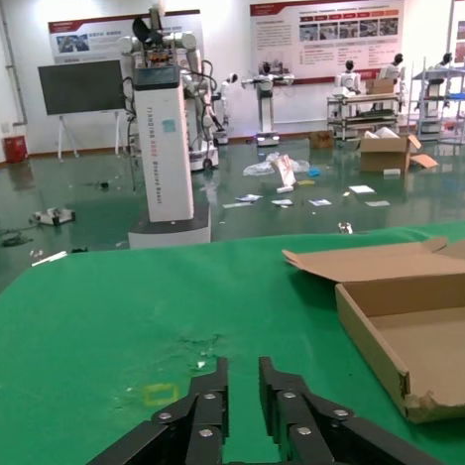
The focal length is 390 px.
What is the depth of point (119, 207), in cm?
396.4
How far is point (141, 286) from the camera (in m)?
0.667
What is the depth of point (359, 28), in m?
6.097
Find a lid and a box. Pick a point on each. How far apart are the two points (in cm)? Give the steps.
Lid: at (430, 257), depth ≈ 64.1 cm
Box: at (380, 85), depth ≈ 569.6 cm
Difference in the image plane ≈ 295.5 cm
Depth difference = 569.6 - 64.1 = 505.5 cm
Straight-line distance = sqrt(difference in the image plane^2 + depth difference^2) = sqrt(295.5^2 + 505.5^2) = 585.5 cm
